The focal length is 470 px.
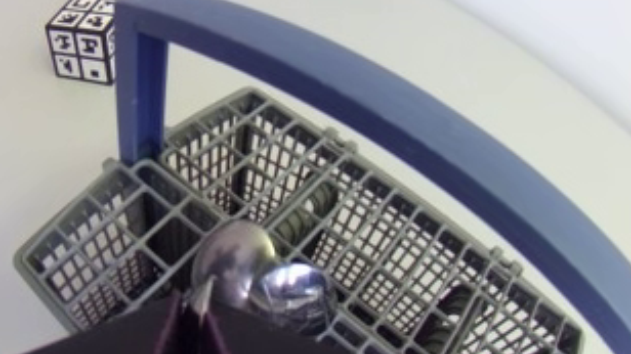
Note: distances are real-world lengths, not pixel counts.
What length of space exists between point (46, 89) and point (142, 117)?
0.29 metres

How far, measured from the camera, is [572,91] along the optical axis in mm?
554

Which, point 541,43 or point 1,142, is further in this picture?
point 541,43

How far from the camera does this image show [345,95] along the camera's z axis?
105 mm

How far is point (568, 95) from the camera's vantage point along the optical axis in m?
0.55

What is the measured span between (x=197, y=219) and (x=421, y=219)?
0.315ft

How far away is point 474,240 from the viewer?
0.20 meters

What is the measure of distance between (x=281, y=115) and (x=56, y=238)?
0.380 ft

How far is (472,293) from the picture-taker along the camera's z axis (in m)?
0.20

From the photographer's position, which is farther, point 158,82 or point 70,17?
point 70,17

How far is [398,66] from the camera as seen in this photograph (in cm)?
48.7

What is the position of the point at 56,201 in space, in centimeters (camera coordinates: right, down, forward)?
(-18.7, 1.8, 30.2)

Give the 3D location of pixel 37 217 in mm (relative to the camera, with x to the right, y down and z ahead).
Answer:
(-196, 30, 290)

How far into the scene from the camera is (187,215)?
0.17 m

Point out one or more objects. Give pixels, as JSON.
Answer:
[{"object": "spoon", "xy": [248, 267]}, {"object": "basket", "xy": [72, 242]}]

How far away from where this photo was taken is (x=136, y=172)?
0.17 meters

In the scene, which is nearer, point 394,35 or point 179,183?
point 179,183

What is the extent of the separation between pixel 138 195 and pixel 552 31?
1.974 ft
